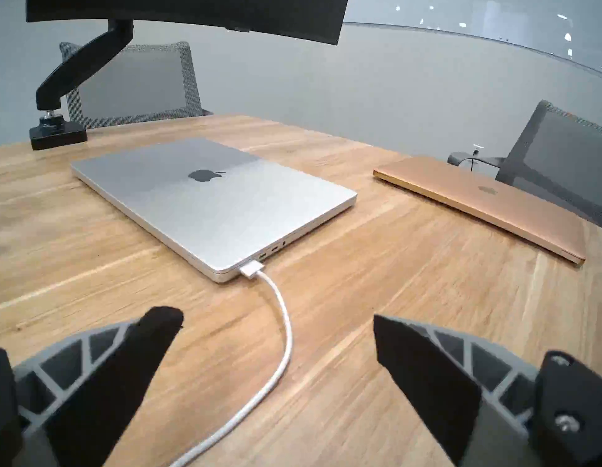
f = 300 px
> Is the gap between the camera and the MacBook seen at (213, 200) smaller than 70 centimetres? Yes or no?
Yes
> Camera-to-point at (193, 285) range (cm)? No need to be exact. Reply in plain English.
About 22 centimetres from the camera.
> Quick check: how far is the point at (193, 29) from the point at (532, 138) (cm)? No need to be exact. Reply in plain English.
Straight line: 191 centimetres.
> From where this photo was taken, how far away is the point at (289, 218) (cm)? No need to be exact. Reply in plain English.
It's roughly 29 centimetres from the lens.
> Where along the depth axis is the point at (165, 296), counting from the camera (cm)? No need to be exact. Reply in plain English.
20 centimetres or so.
